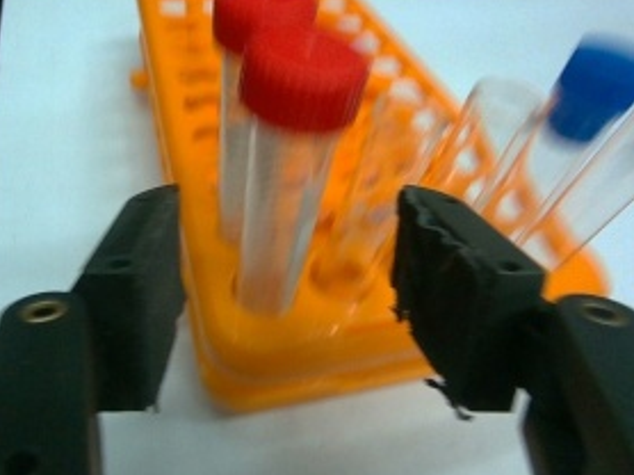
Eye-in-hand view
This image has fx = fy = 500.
how wide the blue cap at 612,67 is in cm? Answer in JSON. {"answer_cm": 1.5}
Q: distance between the orange rack at 336,348 and the blue cap at 612,67 in cm? Answer in JSON. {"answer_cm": 8.9}
The orange rack at 336,348 or the blue cap at 612,67: which one is nearer the camera? Answer in JSON. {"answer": "blue cap"}
